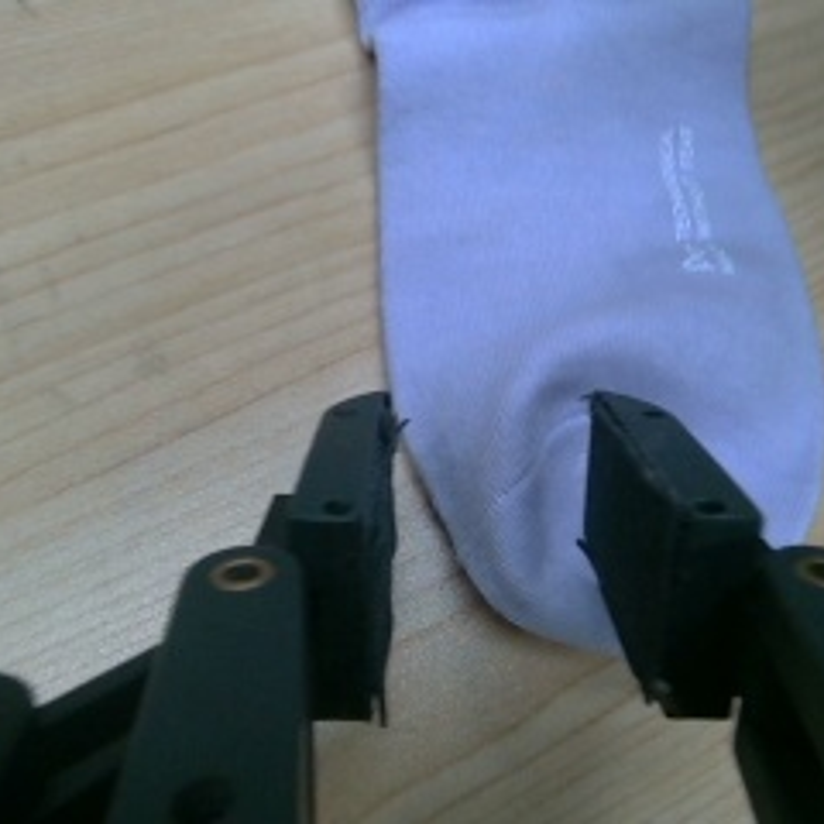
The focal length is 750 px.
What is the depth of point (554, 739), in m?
0.113
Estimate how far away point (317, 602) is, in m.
0.074
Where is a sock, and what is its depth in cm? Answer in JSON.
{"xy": [588, 266], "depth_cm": 12.9}
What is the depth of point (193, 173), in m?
0.149
